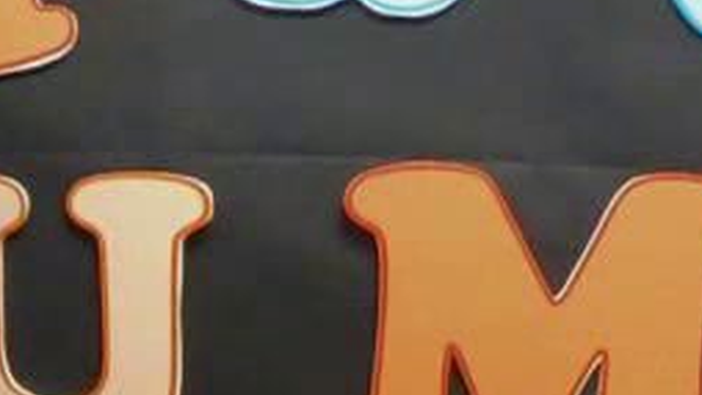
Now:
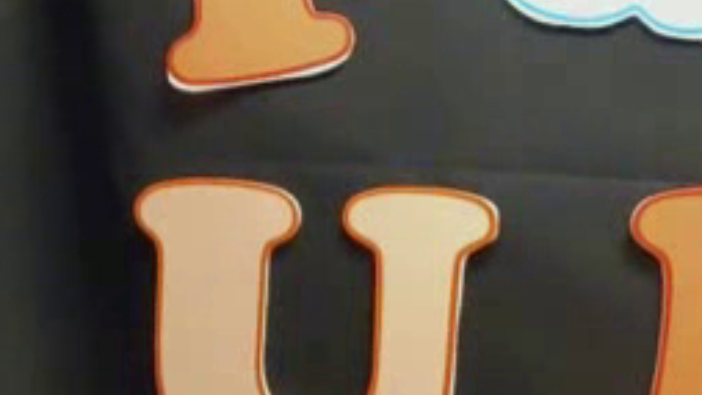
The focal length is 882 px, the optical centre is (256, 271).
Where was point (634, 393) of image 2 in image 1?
[358, 365]
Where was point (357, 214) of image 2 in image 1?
[81, 200]
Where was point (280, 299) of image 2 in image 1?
[15, 286]
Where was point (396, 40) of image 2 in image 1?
[118, 29]
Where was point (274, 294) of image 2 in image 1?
[9, 281]
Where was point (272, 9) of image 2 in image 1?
[1, 4]
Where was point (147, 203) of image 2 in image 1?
out of view
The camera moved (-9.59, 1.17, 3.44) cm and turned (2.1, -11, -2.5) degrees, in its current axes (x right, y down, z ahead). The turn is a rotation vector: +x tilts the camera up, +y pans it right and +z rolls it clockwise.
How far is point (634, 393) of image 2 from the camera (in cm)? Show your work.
Same point in image 1: (358, 365)
Lens distortion: too large to triangulate
Depth ~ 72.0 cm
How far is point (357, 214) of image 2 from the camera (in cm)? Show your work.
Same point in image 1: (81, 200)
Lens distortion: too large to triangulate
Depth ~ 80.0 cm
